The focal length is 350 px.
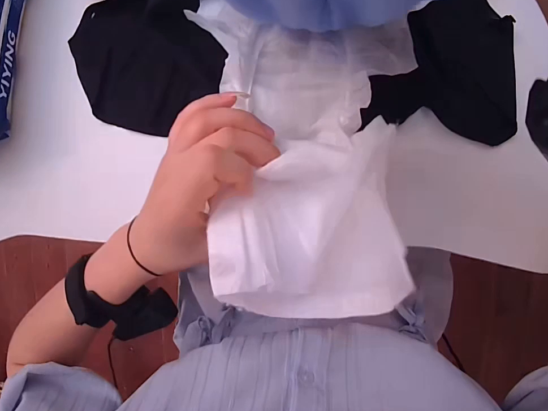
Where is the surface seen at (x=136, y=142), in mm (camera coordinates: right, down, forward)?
(-131, -58, 307)

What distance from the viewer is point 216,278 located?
0.585ft

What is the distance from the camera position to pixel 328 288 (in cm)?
17.8

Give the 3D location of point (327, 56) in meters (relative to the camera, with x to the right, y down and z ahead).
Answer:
(0.047, -0.127, 0.276)

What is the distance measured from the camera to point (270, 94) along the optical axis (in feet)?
0.87

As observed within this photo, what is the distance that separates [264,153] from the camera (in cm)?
20.6

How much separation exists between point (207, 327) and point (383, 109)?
31.0 centimetres

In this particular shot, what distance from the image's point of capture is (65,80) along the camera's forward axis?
0.31m

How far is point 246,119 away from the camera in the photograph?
8.20 inches

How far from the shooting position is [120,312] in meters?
0.27

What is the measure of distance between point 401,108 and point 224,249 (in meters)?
0.20

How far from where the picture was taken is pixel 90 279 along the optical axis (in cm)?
24.3

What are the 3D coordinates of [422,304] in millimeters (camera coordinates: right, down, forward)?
(198, 136, 421)

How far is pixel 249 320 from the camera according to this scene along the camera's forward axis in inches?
15.15
